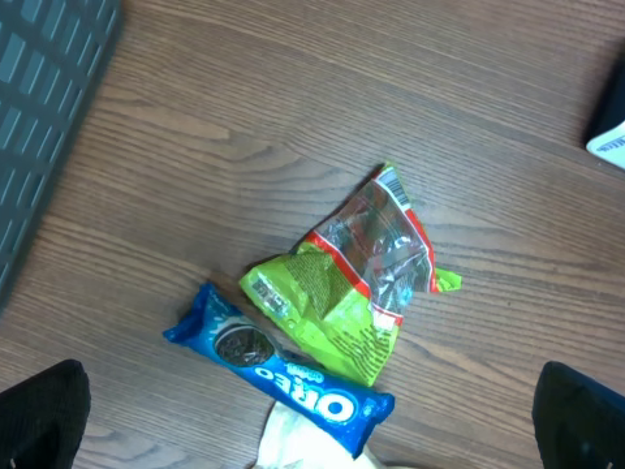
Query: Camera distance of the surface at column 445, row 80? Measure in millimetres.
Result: about 390 millimetres
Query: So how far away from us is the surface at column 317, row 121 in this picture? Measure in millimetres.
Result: about 381 millimetres
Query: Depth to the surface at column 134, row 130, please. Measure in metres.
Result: about 0.369 metres
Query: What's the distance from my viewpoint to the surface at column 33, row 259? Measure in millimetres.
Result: about 361 millimetres
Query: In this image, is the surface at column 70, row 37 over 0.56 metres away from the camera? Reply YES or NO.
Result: NO
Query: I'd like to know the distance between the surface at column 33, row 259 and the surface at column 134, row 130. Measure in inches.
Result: about 5.6 inches
